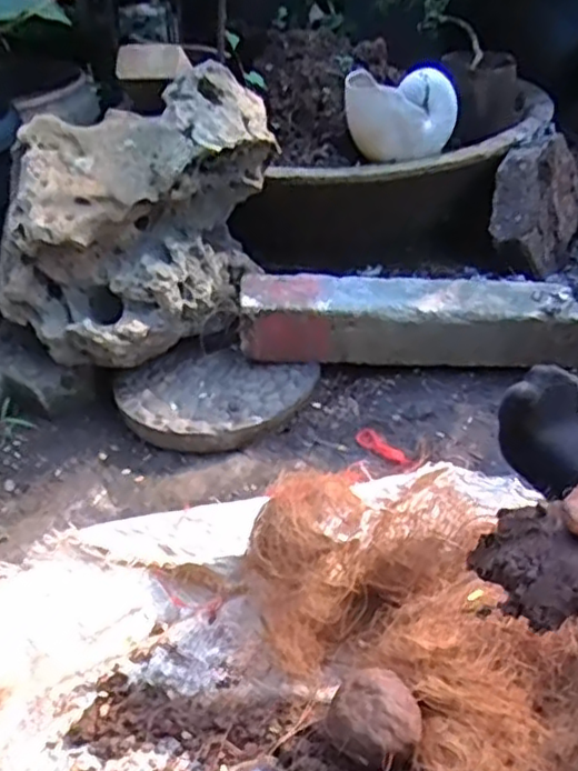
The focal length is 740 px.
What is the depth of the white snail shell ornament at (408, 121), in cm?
99.4
